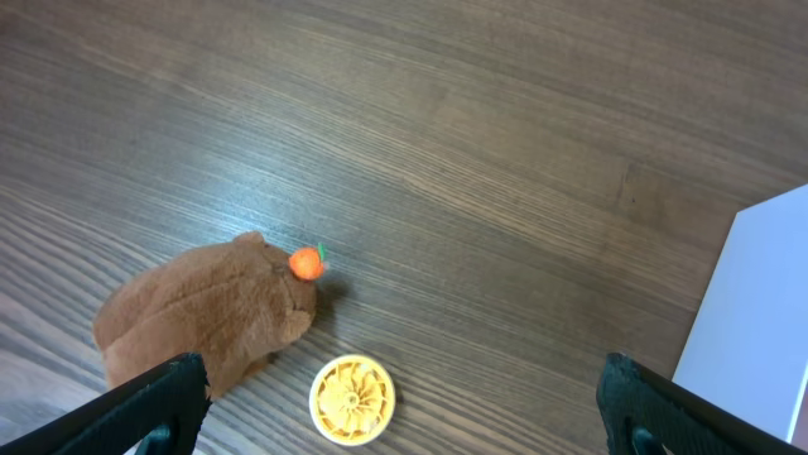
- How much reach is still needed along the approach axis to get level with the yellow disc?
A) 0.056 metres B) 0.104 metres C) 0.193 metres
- B)
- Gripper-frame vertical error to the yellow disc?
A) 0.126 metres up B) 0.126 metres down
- B)
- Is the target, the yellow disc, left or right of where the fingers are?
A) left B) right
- A)
